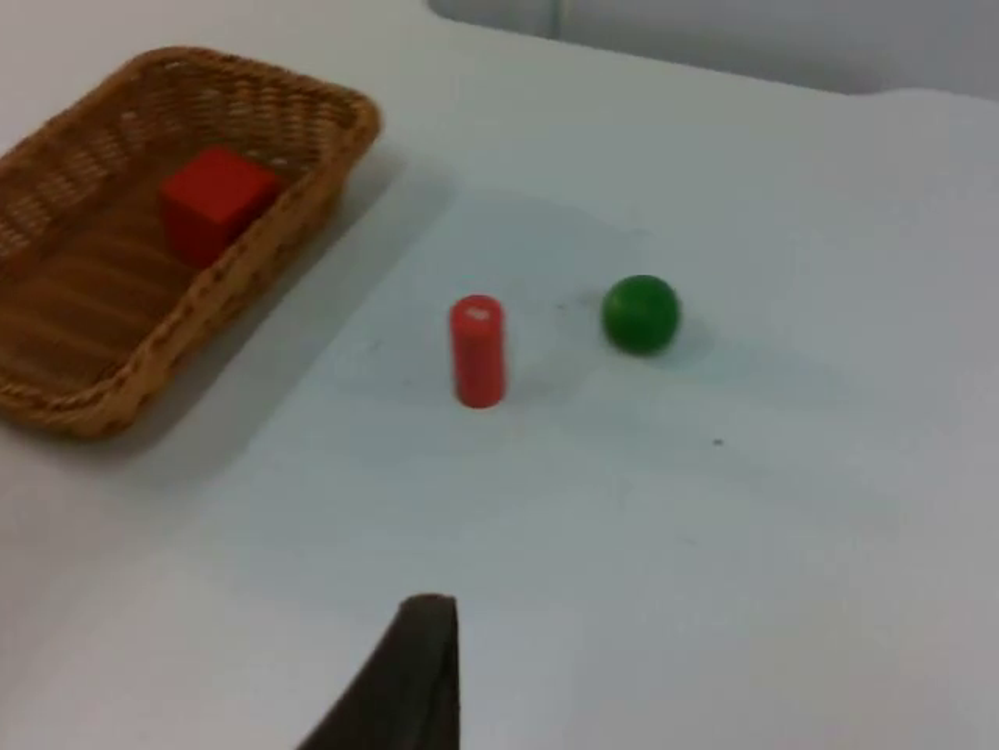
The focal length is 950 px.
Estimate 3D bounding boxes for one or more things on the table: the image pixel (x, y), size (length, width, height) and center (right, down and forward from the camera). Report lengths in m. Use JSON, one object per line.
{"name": "red cylinder", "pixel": [476, 322], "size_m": [0.027, 0.022, 0.062], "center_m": [-0.011, -0.008, 0.505]}
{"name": "green ball", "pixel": [642, 314], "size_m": [0.041, 0.030, 0.039], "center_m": [0.078, -0.028, 0.535]}

